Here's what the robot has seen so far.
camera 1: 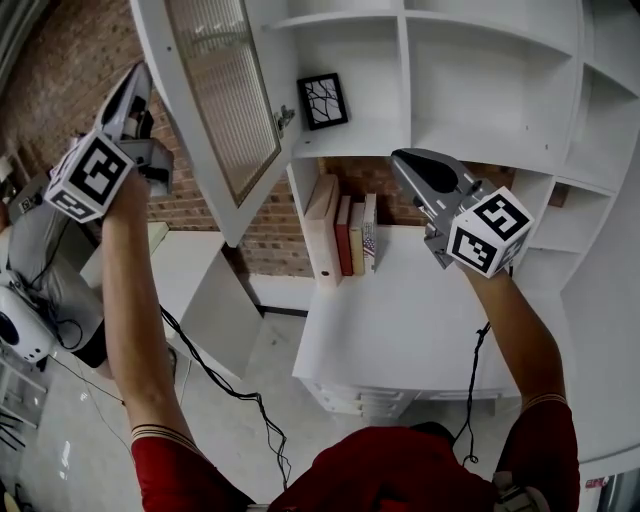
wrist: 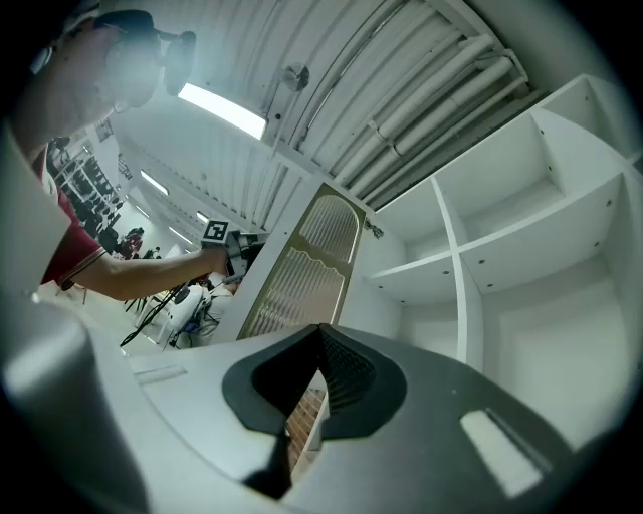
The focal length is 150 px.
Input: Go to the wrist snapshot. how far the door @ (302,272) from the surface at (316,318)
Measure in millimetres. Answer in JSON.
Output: {"estimate_mm": 120}
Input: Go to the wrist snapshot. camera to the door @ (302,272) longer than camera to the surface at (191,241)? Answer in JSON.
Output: {"estimate": false}
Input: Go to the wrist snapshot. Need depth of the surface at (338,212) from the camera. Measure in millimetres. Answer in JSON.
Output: {"estimate_mm": 520}
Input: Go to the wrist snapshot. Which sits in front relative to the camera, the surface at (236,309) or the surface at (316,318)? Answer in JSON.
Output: {"estimate": "surface at (236,309)"}
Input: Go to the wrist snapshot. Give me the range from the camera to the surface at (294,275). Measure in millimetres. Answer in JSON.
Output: {"estimate_mm": 368}
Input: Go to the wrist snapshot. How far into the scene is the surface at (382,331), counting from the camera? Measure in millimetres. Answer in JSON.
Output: {"estimate_mm": 438}
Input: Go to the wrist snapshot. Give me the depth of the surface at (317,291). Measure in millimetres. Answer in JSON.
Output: {"estimate_mm": 381}
